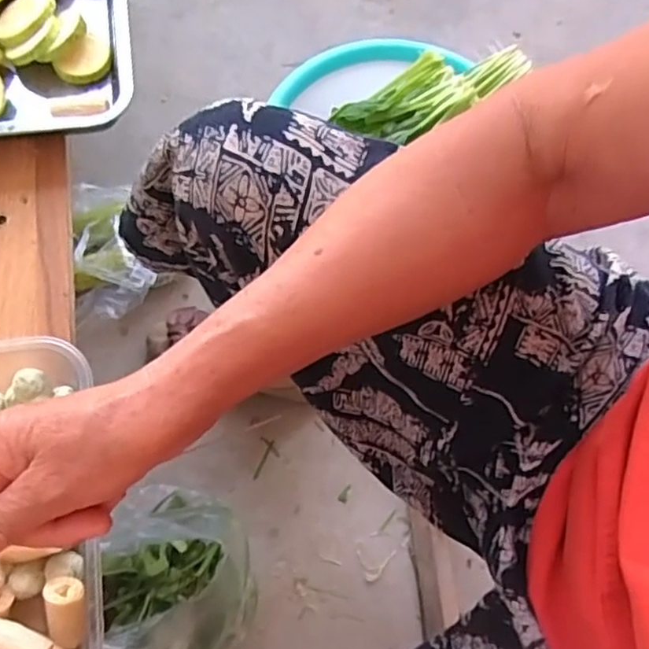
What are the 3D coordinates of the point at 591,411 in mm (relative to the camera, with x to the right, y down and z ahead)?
(161, 54, 381)

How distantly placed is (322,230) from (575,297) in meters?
0.168

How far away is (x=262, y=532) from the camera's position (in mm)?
747

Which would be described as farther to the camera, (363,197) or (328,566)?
(328,566)

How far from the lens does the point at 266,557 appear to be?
73.5cm

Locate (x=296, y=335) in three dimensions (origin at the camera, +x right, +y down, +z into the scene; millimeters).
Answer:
(-14, 6, 298)

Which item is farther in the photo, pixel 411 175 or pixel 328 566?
pixel 328 566

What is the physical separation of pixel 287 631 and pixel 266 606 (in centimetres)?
3.7

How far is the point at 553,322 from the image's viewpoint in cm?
37.4

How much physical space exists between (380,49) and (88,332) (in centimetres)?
53.4

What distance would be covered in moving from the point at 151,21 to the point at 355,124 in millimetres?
430

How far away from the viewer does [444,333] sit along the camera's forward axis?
377 millimetres

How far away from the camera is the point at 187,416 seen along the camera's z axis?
282 millimetres

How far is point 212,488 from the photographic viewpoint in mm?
749

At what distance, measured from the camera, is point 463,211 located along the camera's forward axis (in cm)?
30.2

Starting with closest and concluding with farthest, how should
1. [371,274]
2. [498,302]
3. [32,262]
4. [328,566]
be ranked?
[371,274], [498,302], [32,262], [328,566]

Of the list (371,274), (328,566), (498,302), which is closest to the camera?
(371,274)

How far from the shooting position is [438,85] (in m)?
0.757

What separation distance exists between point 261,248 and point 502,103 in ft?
0.487

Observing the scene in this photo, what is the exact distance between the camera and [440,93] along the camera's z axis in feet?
2.476

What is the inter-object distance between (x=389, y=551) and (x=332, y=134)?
0.553 m

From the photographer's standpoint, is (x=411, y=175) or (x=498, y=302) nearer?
(x=411, y=175)

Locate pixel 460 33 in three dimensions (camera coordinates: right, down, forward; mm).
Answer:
(218, -469, 1027)
